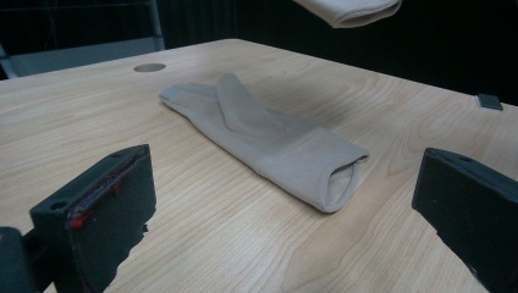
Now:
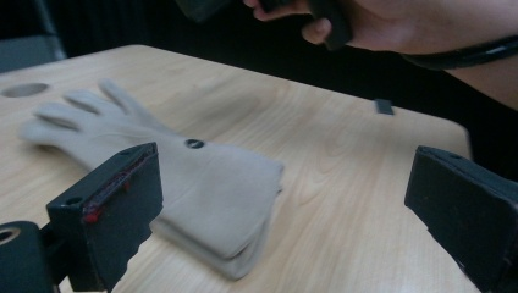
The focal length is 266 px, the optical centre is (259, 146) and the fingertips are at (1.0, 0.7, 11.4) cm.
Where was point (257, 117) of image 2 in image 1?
[345, 100]
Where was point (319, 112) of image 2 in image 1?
[410, 101]
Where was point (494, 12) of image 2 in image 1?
out of view
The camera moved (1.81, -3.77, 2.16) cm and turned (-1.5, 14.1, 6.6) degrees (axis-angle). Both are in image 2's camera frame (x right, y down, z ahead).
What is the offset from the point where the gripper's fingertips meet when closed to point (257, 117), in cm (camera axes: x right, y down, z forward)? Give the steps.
Match in image 1: (345, 100)
Lens distortion: small
Without the rotation = (345, 100) rotated by (1.5, -14.1, -6.6) degrees = (271, 89)
Parallax in y = 89 - 117 = -28 px
Pixels from centre = 89 - 146 = -57 px
Depth = (focal length × move down - pixels from centre × move ahead) / parallax = (266 × (-3.77) - (-57) × 2.16) / (-28) = (-1002.82 - (-123.12)) / (-28) = -879.7 / (-28) = 31.4 cm
Right of the camera = (x - centre x) × depth / focal length = (257 - 259) × 31.4 / 266 = -0.2 cm
Down from the camera = (y - centre y) × depth / focal length = (117 - 146) × 31.4 / 266 = -3.4 cm
Offset = (right, down, depth) - fingertips = (-0.2, -3.4, 31.4) - (1.0, 0.7, 11.4) = (-1.2, -4.1, 20.0) cm
Between the fingers? no
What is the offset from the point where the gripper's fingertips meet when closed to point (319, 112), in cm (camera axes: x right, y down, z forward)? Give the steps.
Match in image 1: (410, 101)
Lens distortion: small
Without the rotation = (410, 101) rotated by (1.5, -14.1, -6.6) degrees = (328, 86)
Parallax in y = 86 - 112 = -26 px
Pixels from centre = 86 - 146 = -60 px
Depth = (focal length × move down - pixels from centre × move ahead) / parallax = (266 × (-3.77) - (-60) × 2.16) / (-26) = (-1002.82 - (-129.6)) / (-26) = -873.22 / (-26) = 33.6 cm
Right of the camera = (x - centre x) × depth / focal length = (319 - 259) × 33.6 / 266 = 7.6 cm
Down from the camera = (y - centre y) × depth / focal length = (112 - 146) × 33.6 / 266 = -4.3 cm
Offset = (right, down, depth) - fingertips = (7.6, -4.3, 33.6) - (1.0, 0.7, 11.4) = (6.6, -5.0, 22.2) cm
Between the fingers? no
